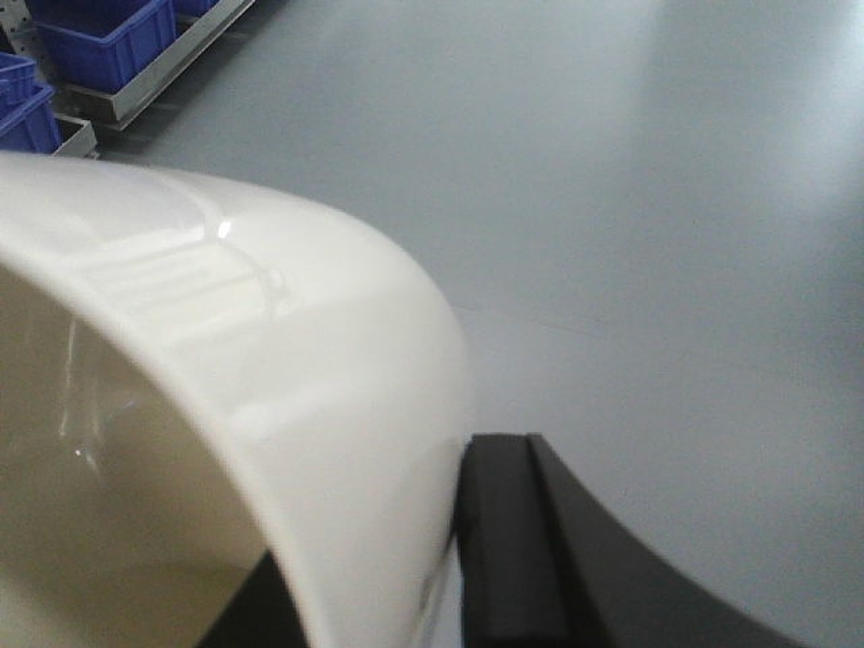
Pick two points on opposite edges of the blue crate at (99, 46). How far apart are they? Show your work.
Physical size ≈ 32.0 cm
Edges: (46, 46), (166, 46)
Size in the image = 166 - 46 = 120 px
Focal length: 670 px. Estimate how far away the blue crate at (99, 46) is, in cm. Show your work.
Depth = focal length · physical size / size in the image = 670 · 32.0 / 120 = 178.7 cm
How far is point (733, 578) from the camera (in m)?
1.06
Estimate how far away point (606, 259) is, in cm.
156.8
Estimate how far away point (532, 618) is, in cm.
6.8
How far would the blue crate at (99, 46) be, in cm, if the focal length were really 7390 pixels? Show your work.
Depth = focal length · physical size / size in the image = 7390 · 32.0 / 120 = 1970.7 cm
